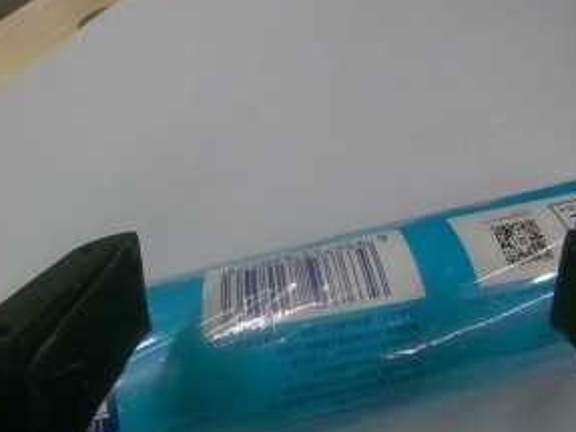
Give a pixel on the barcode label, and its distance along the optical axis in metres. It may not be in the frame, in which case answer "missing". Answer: (x=312, y=276), 0.12 m
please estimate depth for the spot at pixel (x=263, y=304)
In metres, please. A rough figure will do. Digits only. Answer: 0.12
